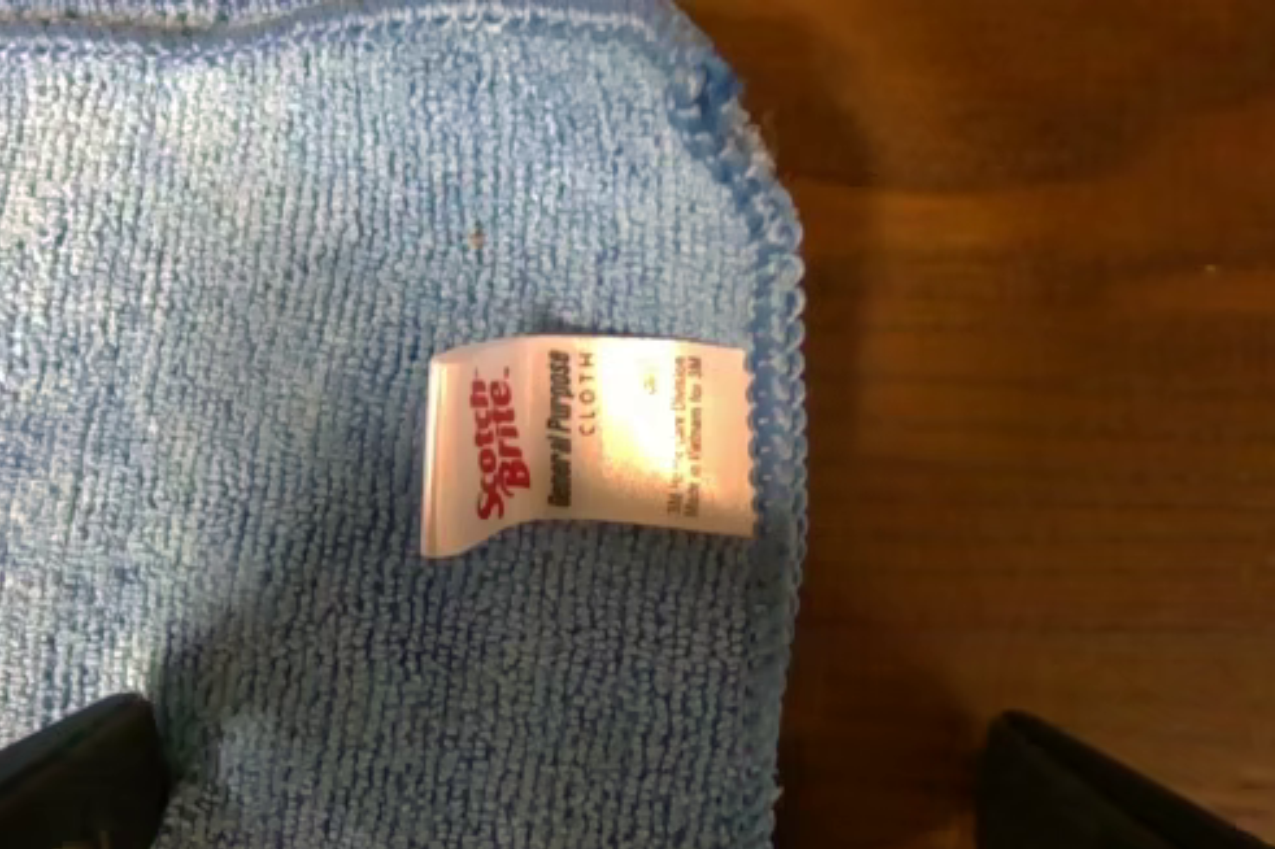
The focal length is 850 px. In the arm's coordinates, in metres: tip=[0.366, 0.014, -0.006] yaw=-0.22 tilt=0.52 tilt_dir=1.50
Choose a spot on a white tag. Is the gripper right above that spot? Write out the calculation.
White tag: at (585, 427)
Going straight down, the gripper lands at: (562, 772)
Offset right in the picture ≈ 0.003 m
Offset up in the picture ≈ 0.039 m
Picture right, in the arm's axes = (cos(yaw), sin(yaw)) = (cos(-0.22), sin(-0.22)) = (0.976, -0.218)
Picture up, in the arm's axes = (-sin(yaw), cos(yaw)) = (0.218, 0.976)
Move = offset right × picture right + offset up × picture up = 0.003 × (0.976, -0.218) + 0.039 × (0.218, 0.976) = (0.011, 0.037) m
Target = tip + move = (0.366, 0.014) + (0.011, 0.037) = (0.377, 0.051) m
Length of the move = √(0.011² + 0.037²) = 0.039 m
Lined up (within 0.02 m)? 0.039 ≥ 0.02, so no
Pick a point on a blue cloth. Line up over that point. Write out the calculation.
Blue cloth: at (131, 245)
Going straight down, the gripper lands at: (562, 772)
Offset right in the picture ≈ -0.052 m
Offset up in the picture ≈ 0.061 m
Picture right, in the arm's axes = (cos(yaw), sin(yaw)) = (cos(-0.22), sin(-0.22)) = (0.976, -0.218)
Picture up, in the arm's axes = (-sin(yaw), cos(yaw)) = (0.218, 0.976)
Move = offset right × picture right + offset up × picture up = -0.052 × (0.976, -0.218) + 0.061 × (0.218, 0.976) = (-0.037, 0.071) m
Target = tip + move = (0.366, 0.014) + (-0.037, 0.071) = (0.329, 0.085) m
Length of the move = √((-0.037)² + 0.071²) = 0.080 m
Already lined up (within 0.02 m)? 0.080 ≥ 0.02, so no
